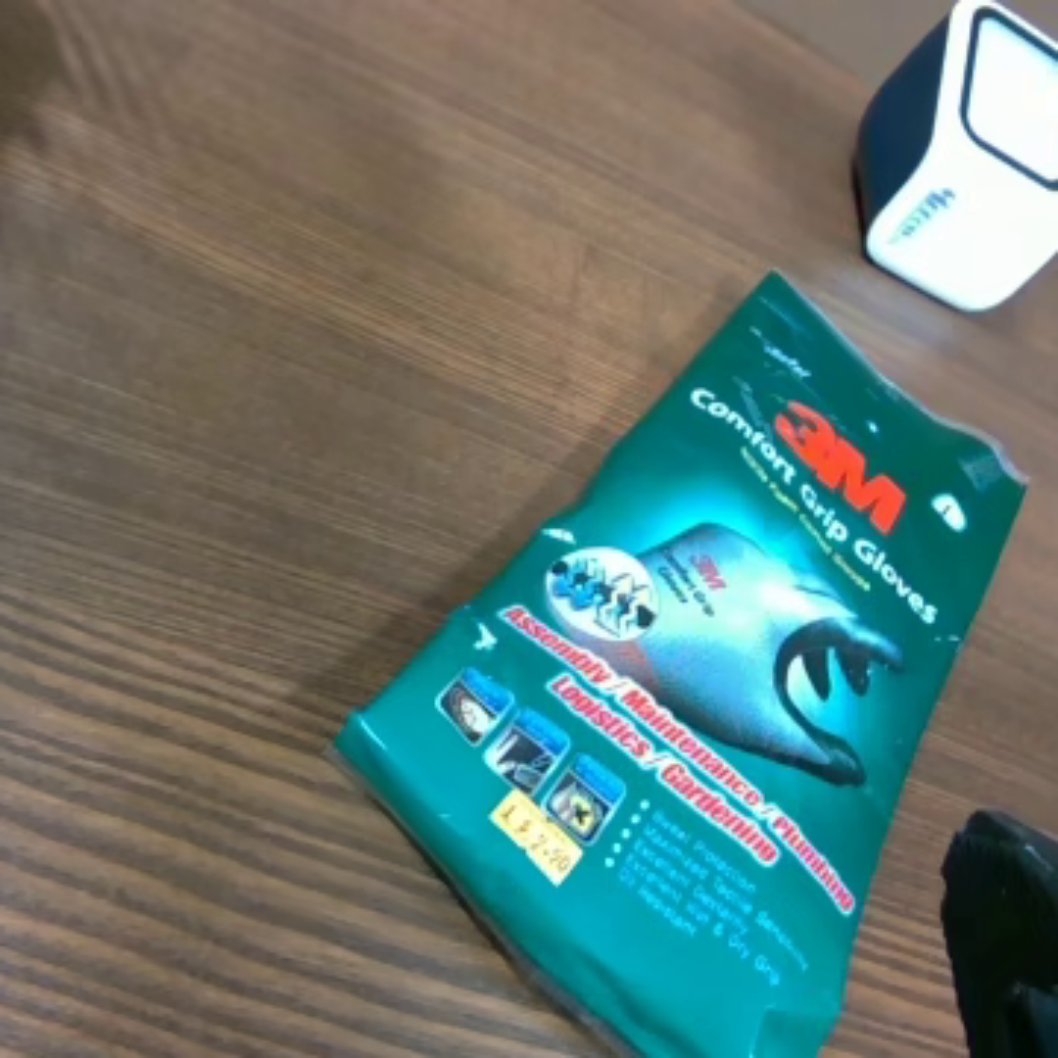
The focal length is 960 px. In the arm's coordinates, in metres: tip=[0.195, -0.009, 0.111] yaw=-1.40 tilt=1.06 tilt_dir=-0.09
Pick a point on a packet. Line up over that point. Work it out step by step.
Packet: at (630, 747)
Where the gripper would land: (192, 993)
Gap right in the picture ~ 0.093 m
Gap up in the picture ~ 0.057 m
Picture right, in the arm's axes = (cos(yaw), sin(yaw)) = (cos(-1.40), sin(-1.40)) = (0.170, -0.985)
Picture up, in the arm's axes = (-sin(yaw), cos(yaw)) = (0.985, 0.170)
Move = gap right * picture right + gap up * picture up = 0.093 * (0.170, -0.985) + 0.057 * (0.985, 0.170) = (0.072, -0.082) m
Target = tip + move = (0.195, -0.009) + (0.072, -0.082) = (0.267, -0.091) m
Length of the move = sqrt(0.072**2 + (-0.082)**2) = 0.109 m
Lined up before the move (within 0.02 m)? 0.109 >= 0.02, so no
